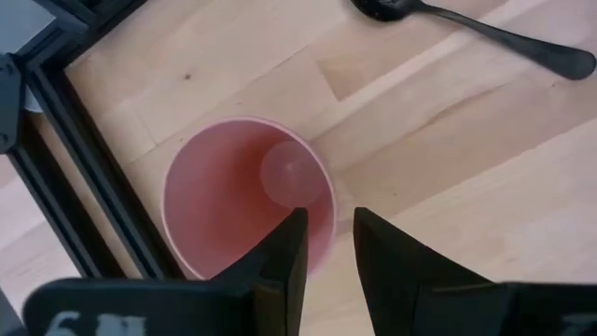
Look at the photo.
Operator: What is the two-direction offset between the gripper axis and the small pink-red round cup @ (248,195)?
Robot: Left by 1.9in / down by 1.4in.
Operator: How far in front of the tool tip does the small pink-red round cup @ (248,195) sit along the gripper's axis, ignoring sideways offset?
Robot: 4.0in.
